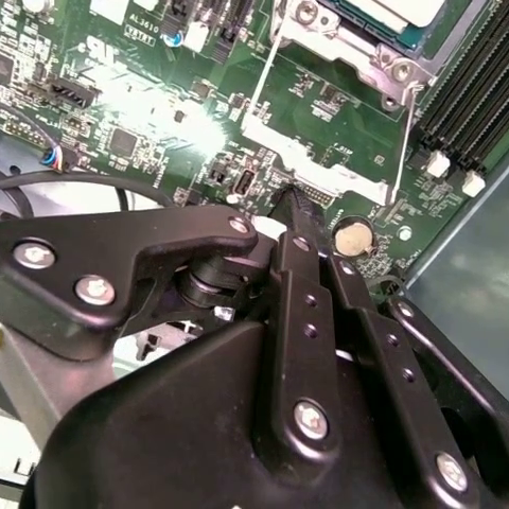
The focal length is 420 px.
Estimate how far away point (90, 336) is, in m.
0.069
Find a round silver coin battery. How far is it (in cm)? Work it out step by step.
Pixel: (352, 235)
Endpoints: (353, 217), (353, 257)
Span in the image = 257 - 217 = 40 px
Actual span ≈ 2.2 cm
Distance from the camera = focal length × actual span / span in the image = 420 × 2.2 / 40 = 23.1 cm
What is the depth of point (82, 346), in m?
0.070
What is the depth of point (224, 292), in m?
0.119
